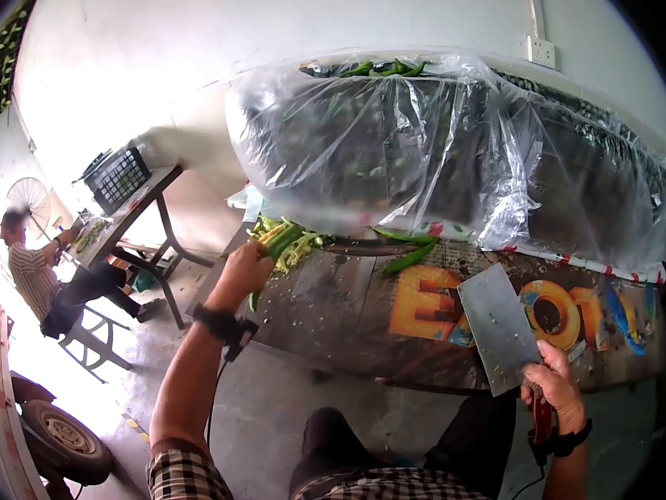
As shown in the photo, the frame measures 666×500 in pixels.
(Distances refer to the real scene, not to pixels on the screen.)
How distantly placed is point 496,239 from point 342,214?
31.1cm

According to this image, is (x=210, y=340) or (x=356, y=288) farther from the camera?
(x=356, y=288)

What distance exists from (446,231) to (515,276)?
16.0 centimetres

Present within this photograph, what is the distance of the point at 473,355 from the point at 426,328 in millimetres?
87

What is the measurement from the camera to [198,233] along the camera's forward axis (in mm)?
1510

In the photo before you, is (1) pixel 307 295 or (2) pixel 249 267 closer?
(2) pixel 249 267

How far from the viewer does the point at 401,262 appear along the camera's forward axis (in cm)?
44.3

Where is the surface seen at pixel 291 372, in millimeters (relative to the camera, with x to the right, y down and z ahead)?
(-181, 555, 1058)

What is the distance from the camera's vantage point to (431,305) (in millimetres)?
376

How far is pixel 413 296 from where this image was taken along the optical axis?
1.289ft

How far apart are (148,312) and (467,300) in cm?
183.0

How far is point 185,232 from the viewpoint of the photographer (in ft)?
5.039

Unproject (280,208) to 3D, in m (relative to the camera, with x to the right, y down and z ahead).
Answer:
(-0.112, -0.088, 0.533)

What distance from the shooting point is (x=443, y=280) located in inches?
16.06

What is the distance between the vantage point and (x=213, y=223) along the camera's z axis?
1434 millimetres

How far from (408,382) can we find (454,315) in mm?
128

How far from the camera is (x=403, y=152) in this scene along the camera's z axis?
0.371 metres

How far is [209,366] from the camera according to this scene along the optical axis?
0.263m

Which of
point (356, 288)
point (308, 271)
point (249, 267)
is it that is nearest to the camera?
point (249, 267)

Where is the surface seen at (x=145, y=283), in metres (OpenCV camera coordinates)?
(-1.339, 0.230, 1.467)

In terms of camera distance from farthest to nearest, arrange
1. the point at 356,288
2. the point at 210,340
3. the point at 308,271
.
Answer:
1. the point at 308,271
2. the point at 356,288
3. the point at 210,340

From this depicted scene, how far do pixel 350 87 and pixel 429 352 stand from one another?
41.3 cm
